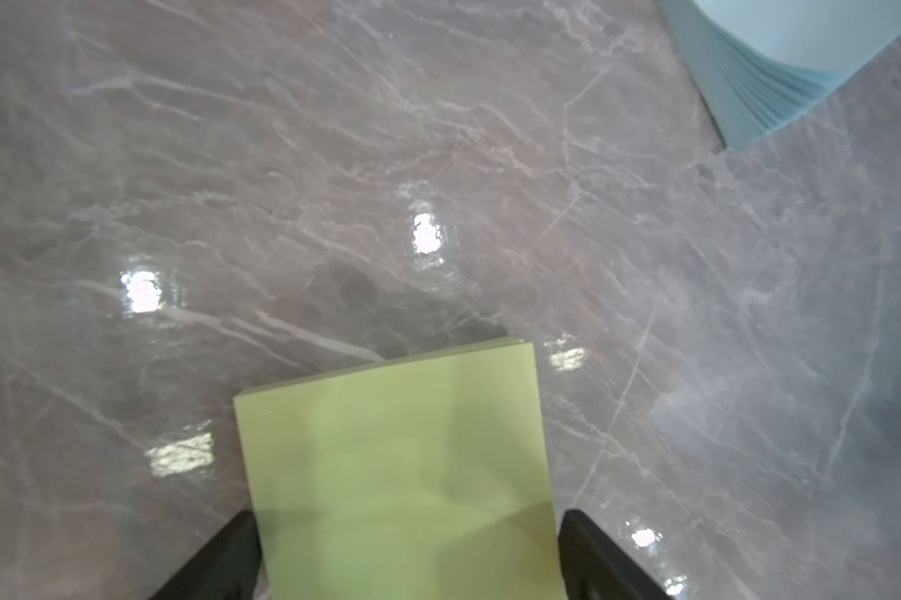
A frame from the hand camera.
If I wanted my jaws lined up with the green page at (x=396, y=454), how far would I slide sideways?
That's 0.4 cm left.
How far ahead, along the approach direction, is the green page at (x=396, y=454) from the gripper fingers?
The green page at (x=396, y=454): 0.6 cm.
